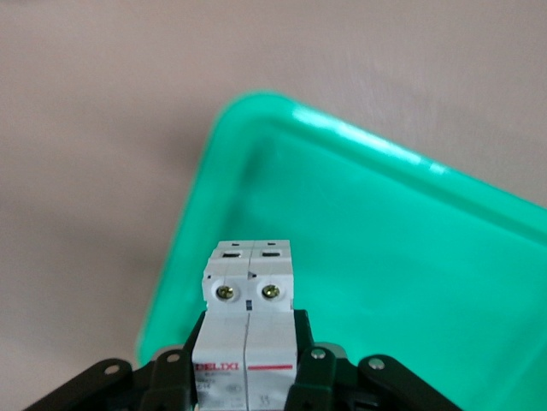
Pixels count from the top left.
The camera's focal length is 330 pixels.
Operator: How far is the breaker near (248, 321) from where the picture was taken?
Robot: 12.4 cm.
Operator: Camera-to-point at (402, 336) range?
Robot: 27.8 cm.
Operator: is the point at (293, 23) further away than 30 cm from cam
Robot: No.
Operator: Looking at this photo, is the point at (248, 60) farther from the camera than the point at (20, 218)?
Robot: No.
Operator: Depth to the point at (518, 270), please.
Robot: 25.5 cm.
Operator: Please determine how far apart the point at (518, 270) and the breaker near (248, 321) are.
Robot: 23.8 cm.
